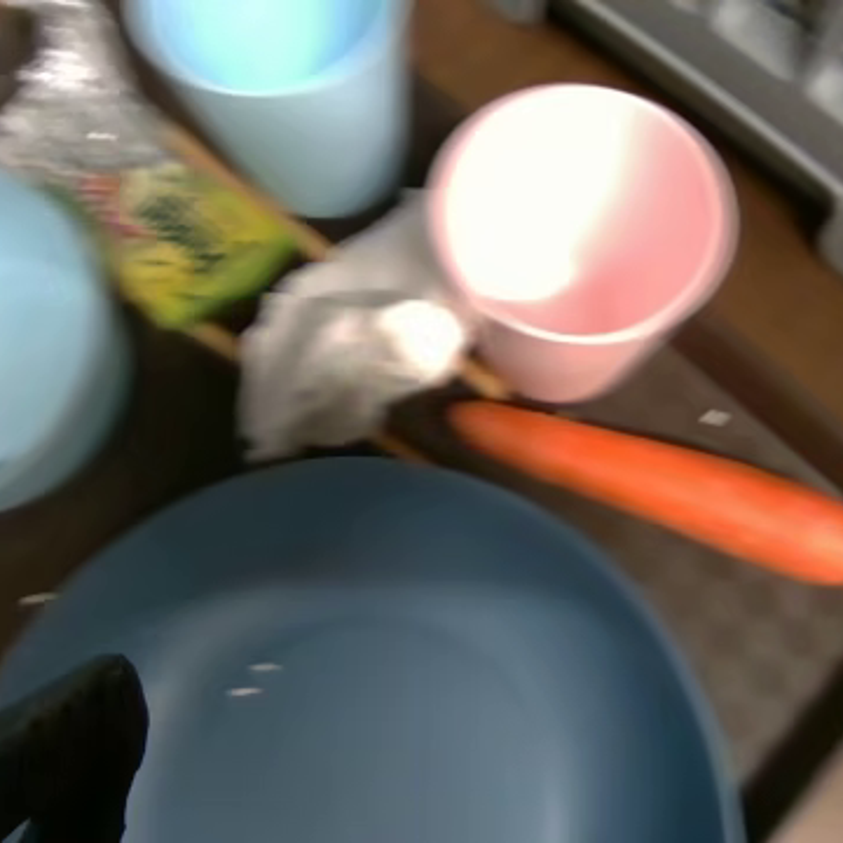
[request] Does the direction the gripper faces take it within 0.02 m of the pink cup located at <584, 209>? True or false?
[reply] false
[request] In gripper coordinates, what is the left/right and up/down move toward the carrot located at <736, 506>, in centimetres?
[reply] right: 7.3 cm, down: 5.4 cm
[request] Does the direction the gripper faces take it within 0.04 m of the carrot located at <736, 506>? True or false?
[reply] false
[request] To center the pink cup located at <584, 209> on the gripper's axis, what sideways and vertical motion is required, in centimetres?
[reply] right: 2.6 cm, up: 2.8 cm
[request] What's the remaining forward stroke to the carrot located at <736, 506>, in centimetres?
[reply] approximately 12.8 cm
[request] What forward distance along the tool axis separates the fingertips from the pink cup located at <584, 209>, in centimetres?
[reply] approximately 16.9 cm
